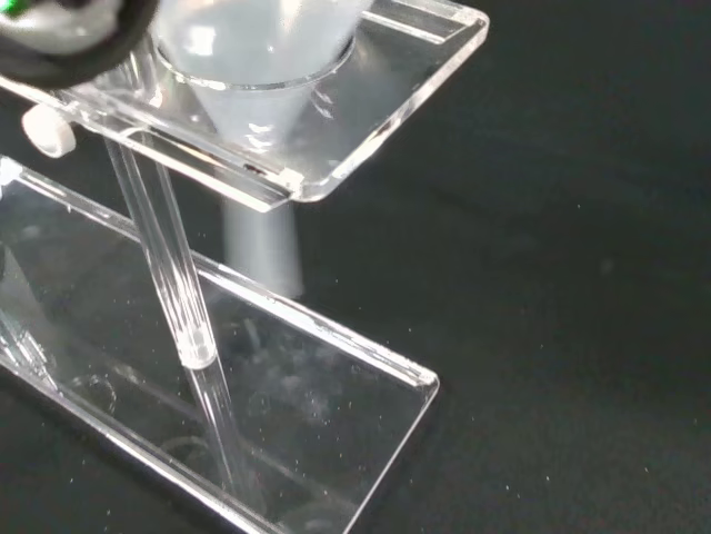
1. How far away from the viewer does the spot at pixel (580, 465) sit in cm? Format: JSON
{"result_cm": 28.2}
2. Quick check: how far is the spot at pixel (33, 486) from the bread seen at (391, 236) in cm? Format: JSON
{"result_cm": null}
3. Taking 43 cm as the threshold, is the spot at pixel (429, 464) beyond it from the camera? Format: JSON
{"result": false}
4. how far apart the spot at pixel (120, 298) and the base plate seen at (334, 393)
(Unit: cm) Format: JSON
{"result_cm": 12.0}
